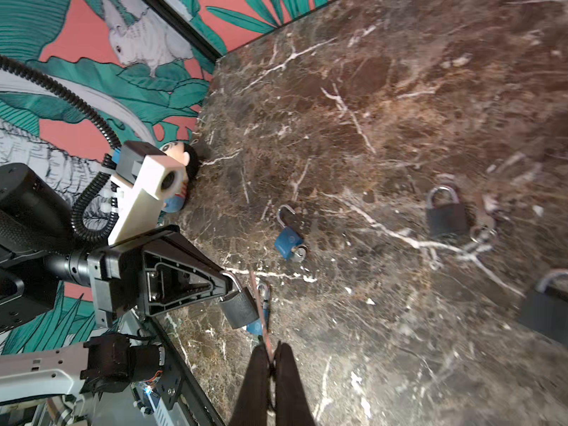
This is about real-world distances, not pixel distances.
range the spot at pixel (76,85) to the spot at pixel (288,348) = 77.0 cm
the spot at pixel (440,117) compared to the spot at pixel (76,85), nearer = The spot at pixel (440,117)
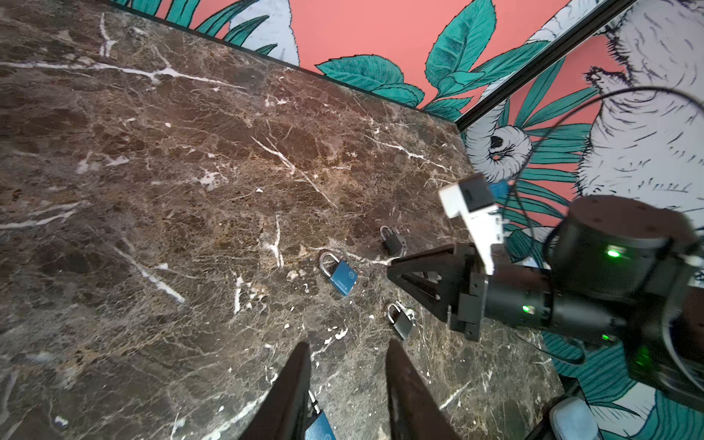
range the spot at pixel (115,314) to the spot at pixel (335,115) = 43.0 cm
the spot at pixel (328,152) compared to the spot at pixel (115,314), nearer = The spot at pixel (115,314)
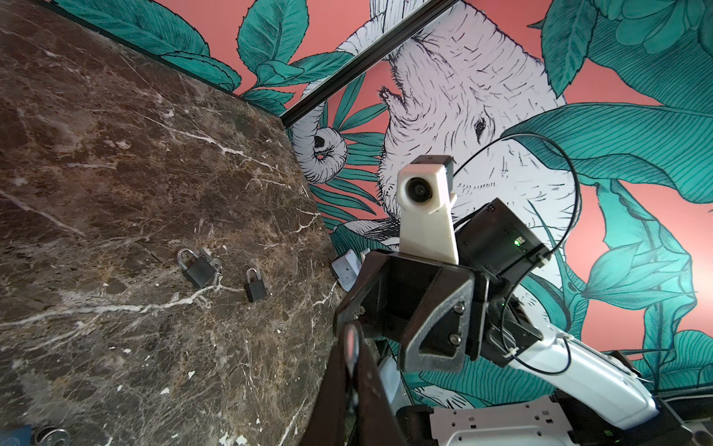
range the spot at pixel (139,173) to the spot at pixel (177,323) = 18.5 cm
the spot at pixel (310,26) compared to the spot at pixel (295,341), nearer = The spot at pixel (295,341)
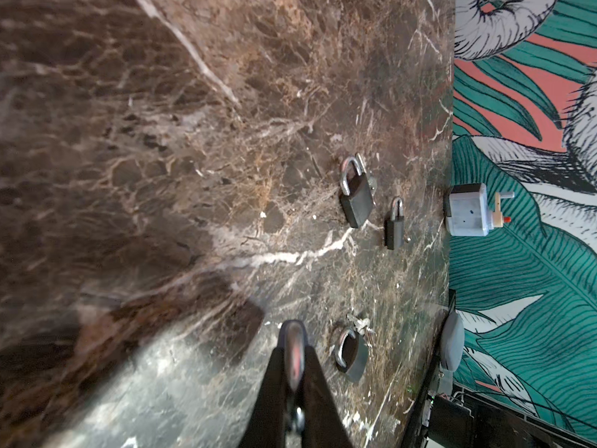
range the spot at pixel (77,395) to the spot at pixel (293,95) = 15.1 cm
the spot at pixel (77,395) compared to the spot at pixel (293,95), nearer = The spot at pixel (77,395)
